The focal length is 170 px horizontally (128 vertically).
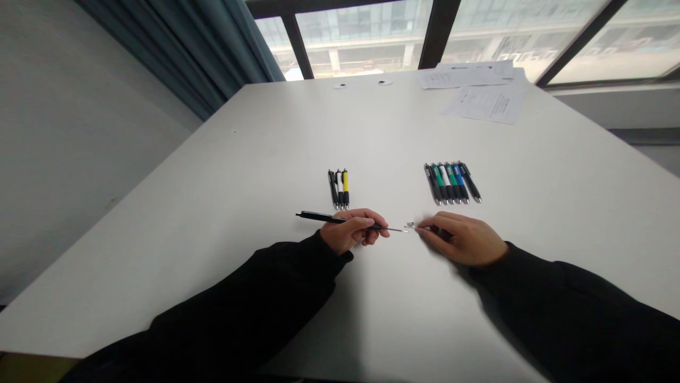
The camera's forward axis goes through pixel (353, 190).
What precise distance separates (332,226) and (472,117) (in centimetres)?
61.0

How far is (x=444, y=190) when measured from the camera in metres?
0.344

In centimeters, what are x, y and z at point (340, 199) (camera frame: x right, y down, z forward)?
(-2.7, 2.4, 35.1)

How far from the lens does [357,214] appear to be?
0.257 metres

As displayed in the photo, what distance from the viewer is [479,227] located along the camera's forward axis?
231mm

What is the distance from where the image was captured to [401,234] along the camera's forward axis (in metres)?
0.304

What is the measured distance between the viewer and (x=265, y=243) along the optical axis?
0.307m

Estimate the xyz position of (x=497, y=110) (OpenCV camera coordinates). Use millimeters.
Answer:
(449, -335, 517)

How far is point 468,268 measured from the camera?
0.249m

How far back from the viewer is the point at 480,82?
0.637 m

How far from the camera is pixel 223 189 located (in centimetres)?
39.0

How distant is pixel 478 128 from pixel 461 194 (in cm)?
32.7

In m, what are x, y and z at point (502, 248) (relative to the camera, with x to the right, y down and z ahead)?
(0.199, 0.101, 0.222)

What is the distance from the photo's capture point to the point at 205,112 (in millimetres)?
1090
